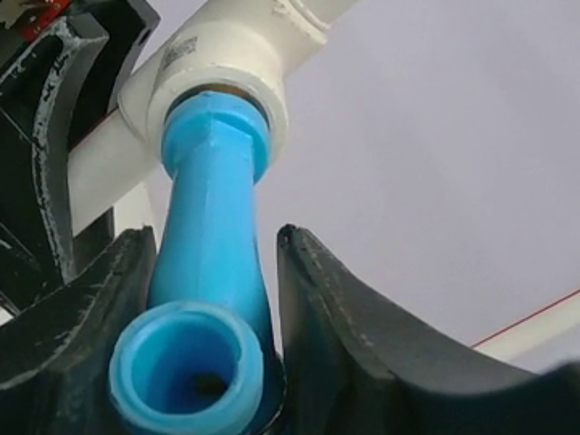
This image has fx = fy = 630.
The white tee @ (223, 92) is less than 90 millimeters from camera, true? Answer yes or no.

No

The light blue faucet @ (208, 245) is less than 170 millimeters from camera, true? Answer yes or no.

Yes

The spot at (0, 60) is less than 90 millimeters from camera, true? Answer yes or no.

No

